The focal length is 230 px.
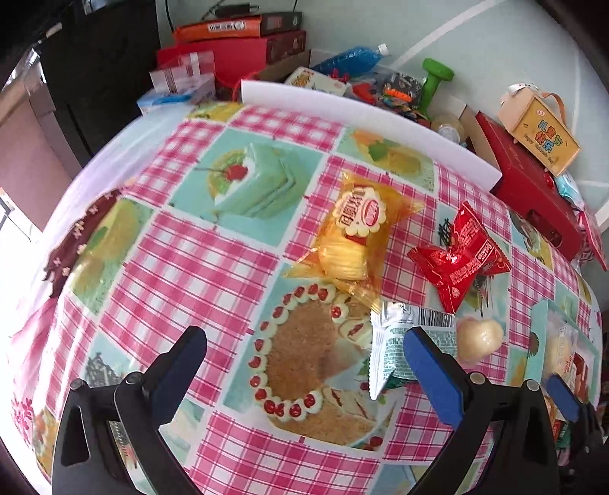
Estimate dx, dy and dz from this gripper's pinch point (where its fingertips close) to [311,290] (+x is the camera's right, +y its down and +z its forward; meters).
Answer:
(0.006, -0.014, 0.042)

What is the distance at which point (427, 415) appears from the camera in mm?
135

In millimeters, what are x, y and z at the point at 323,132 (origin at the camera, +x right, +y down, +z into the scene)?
(23, -147, 238)

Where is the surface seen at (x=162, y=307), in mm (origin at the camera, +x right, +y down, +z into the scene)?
(-108, 35, 155)

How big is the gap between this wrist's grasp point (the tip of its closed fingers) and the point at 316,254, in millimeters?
44

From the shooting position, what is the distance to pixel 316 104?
0.873ft

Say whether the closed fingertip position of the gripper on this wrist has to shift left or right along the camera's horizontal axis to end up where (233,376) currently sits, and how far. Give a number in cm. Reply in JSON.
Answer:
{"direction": "left", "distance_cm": 4.7}

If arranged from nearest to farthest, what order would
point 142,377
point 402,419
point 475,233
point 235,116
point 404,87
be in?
point 142,377 → point 402,419 → point 475,233 → point 235,116 → point 404,87

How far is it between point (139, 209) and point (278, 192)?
0.465ft

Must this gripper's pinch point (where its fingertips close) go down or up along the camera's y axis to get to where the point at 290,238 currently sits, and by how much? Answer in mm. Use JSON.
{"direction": "up", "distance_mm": 53}

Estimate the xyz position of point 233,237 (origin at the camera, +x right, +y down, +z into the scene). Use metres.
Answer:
(-0.057, -0.020, 0.185)

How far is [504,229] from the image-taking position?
0.709 ft

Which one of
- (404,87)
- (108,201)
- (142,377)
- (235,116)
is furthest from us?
(404,87)

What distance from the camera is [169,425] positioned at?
117 millimetres

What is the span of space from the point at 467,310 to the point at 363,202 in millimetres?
145

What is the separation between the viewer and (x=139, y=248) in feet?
0.56

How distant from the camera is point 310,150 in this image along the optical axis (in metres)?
0.23

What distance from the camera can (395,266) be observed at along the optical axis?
0.19 metres

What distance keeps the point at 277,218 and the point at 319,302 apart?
0.256ft

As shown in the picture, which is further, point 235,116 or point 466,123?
point 466,123

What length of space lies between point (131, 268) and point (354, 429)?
0.22 m

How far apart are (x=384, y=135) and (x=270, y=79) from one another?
23.1cm

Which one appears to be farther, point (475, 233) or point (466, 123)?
point (466, 123)

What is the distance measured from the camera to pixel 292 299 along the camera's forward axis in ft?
0.55

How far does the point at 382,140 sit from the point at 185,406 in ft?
1.08

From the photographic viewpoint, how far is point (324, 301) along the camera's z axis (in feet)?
0.56

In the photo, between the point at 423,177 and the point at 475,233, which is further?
the point at 423,177
